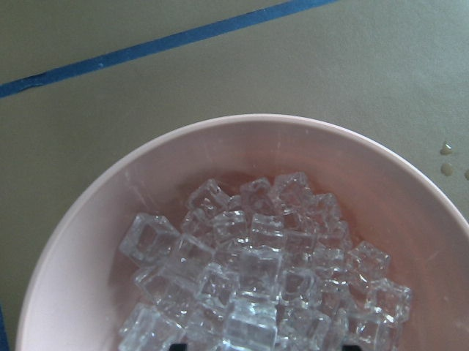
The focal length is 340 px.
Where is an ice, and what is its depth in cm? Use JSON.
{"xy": [150, 237], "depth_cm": 19.7}
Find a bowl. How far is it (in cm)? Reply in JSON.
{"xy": [82, 295], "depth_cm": 17.2}
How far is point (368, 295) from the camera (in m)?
0.192
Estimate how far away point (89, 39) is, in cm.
25.7
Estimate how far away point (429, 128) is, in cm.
24.5
